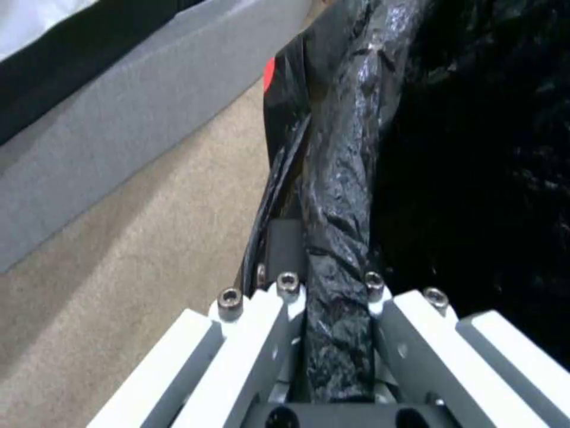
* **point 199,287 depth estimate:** 49.0 cm
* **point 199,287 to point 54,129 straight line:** 26.3 cm
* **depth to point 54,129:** 38.4 cm
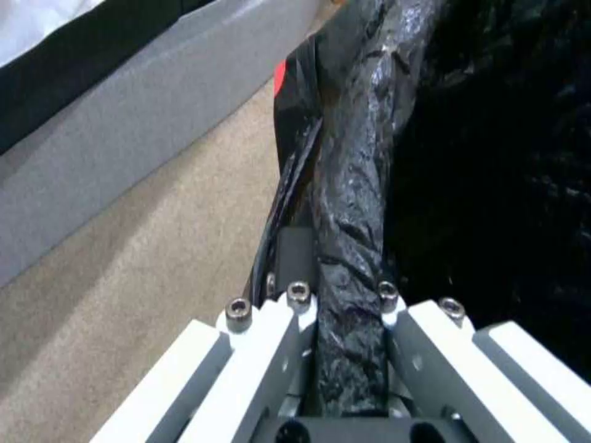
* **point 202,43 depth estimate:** 51.9 cm
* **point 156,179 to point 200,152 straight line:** 9.9 cm
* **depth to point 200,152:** 63.0 cm
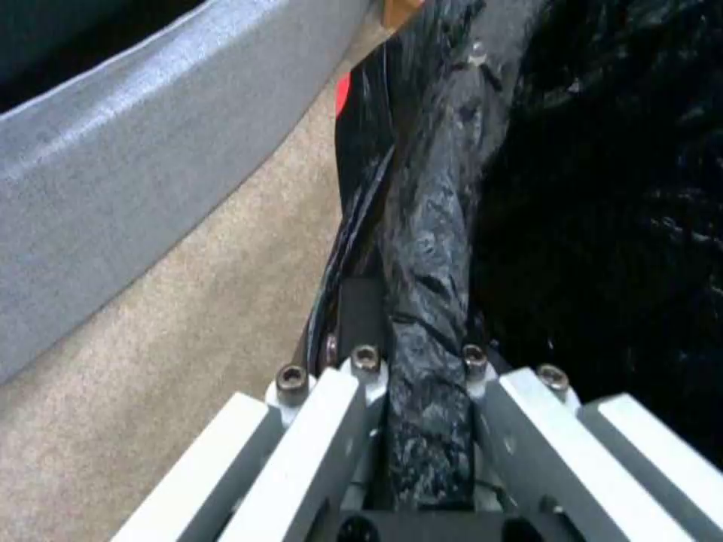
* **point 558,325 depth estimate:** 24.0 cm
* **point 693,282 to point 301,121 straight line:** 52.9 cm
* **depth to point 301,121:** 60.5 cm
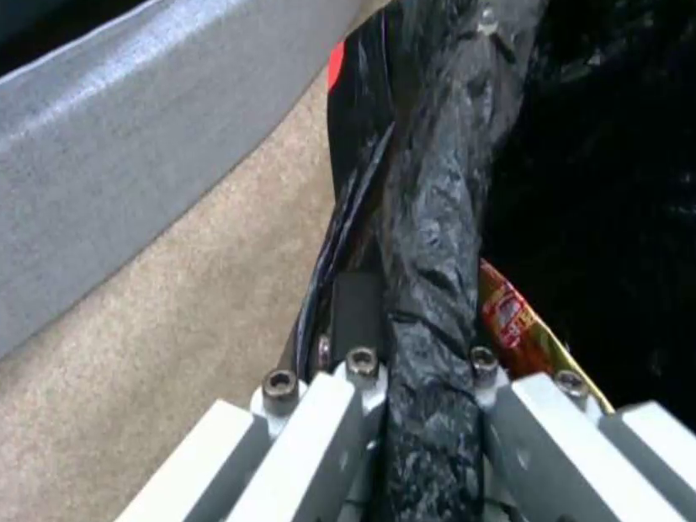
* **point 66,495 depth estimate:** 37.4 cm
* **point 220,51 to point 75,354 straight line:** 27.9 cm
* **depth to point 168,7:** 37.8 cm
